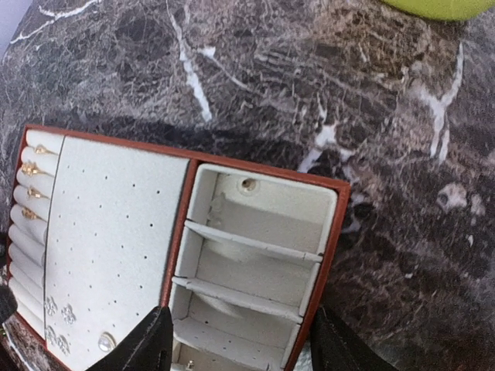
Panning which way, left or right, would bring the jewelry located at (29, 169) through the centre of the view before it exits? Left
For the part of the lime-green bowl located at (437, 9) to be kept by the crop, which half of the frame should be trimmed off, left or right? Left
